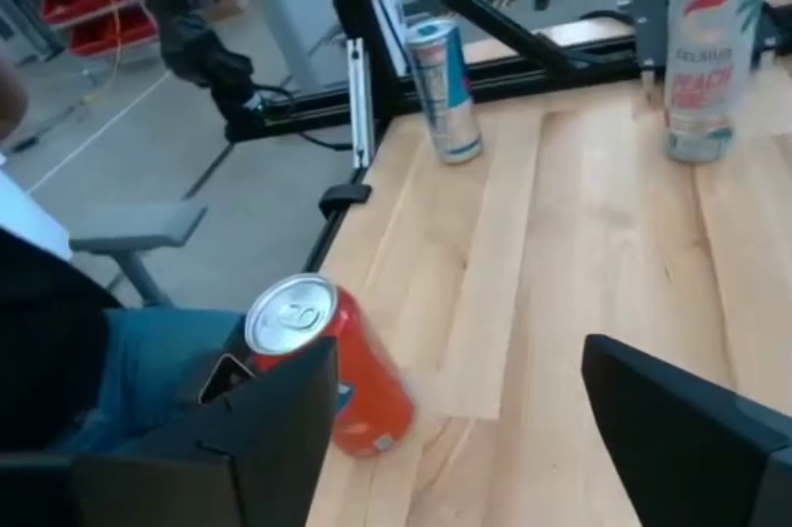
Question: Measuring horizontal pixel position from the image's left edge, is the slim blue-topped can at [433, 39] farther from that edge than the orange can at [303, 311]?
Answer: Yes.

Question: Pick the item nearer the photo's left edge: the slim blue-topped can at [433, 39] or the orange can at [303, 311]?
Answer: The orange can.

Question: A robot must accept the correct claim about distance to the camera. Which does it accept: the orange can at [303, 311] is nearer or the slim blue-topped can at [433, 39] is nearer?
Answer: The orange can is nearer.

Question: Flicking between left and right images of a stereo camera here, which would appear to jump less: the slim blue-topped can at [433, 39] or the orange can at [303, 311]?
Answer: The slim blue-topped can.

